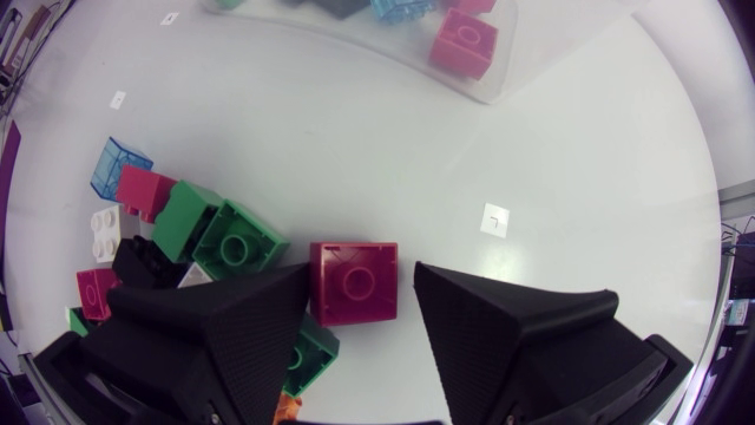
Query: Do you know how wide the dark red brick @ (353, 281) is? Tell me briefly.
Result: Somewhere near 1.4in.
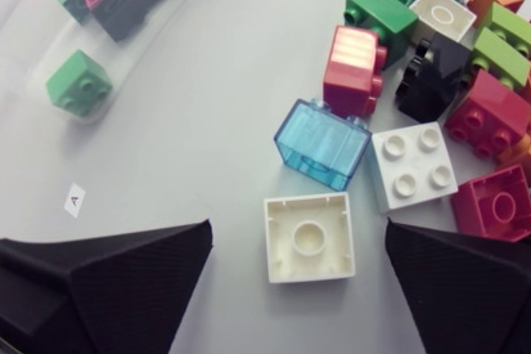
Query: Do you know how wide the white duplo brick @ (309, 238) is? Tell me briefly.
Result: Somewhere near 1.2in.
